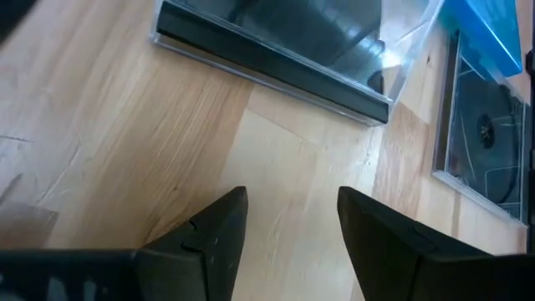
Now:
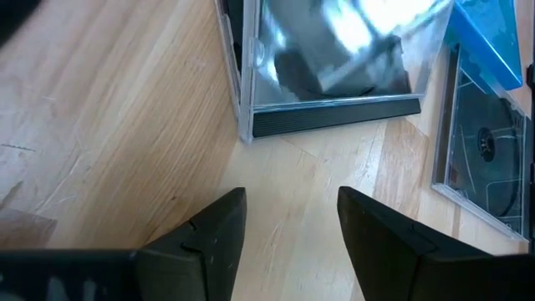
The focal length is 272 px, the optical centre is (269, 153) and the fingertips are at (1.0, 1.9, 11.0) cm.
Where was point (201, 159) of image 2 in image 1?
[202, 149]
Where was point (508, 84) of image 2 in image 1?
[508, 71]
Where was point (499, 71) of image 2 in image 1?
[499, 57]
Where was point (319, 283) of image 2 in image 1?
[322, 270]
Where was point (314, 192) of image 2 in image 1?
[316, 180]
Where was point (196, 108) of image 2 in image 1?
[196, 97]
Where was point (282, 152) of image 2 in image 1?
[283, 140]
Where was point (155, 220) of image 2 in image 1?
[157, 211]
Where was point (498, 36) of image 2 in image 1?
[498, 21]
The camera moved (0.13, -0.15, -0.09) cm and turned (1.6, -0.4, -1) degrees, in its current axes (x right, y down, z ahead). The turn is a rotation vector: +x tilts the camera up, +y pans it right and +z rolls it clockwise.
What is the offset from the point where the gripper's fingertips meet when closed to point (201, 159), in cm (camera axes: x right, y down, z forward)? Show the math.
Match in image 1: (202, 149)
Lens distortion: small
Without the rotation = (202, 149) rotated by (-1.6, 0.4, 1) degrees = (204, 155)
Shift in y = 155 - 159 = -4 px, too small to triangulate
Depth ~ 10.4 cm
Right of the camera = (x - centre x) * depth / focal length = (201 - 269) * 10.4 / 272 = -2.6 cm
Down from the camera = (y - centre y) * depth / focal length = (159 - 153) * 10.4 / 272 = 0.2 cm
Offset = (right, down, depth) - fingertips = (-2.6, 0.2, 10.4) - (1.0, 1.9, 11.0) = (-3.6, -1.7, -0.6) cm
Would closing now pinch that exact spot? maybe
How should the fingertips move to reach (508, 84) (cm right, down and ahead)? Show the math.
Match in image 1: (508, 71)
Lens distortion: small
Without the rotation = (508, 71) rotated by (-1.6, 0.4, 1) degrees = (511, 83)
Shift in x = 511 - 508 = 3 px, too small to triangulate
Depth ~ 24.4 cm
Right of the camera ~ 21.8 cm
Down from the camera ~ -6.2 cm
Offset = (right, down, depth) - fingertips = (21.8, -6.2, 24.4) - (1.0, 1.9, 11.0) = (20.8, -8.1, 13.4) cm
Would closing now pinch that exact spot? no
